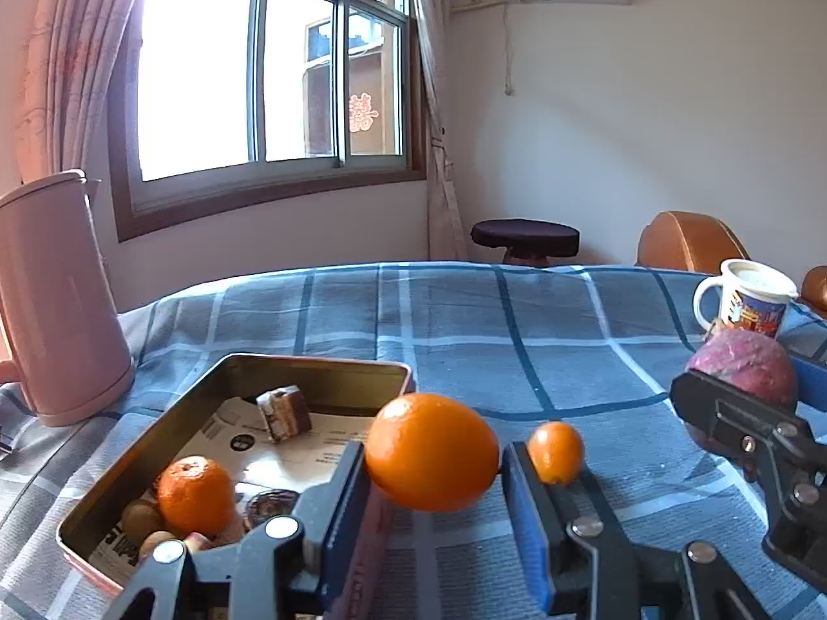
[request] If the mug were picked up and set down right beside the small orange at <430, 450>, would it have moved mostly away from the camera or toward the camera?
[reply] Toward the camera.
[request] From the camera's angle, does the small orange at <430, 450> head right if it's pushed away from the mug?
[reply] No.
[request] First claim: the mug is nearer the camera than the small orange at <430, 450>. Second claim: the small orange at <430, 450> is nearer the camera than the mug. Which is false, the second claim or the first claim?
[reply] The first claim.
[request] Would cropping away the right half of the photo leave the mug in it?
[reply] No.
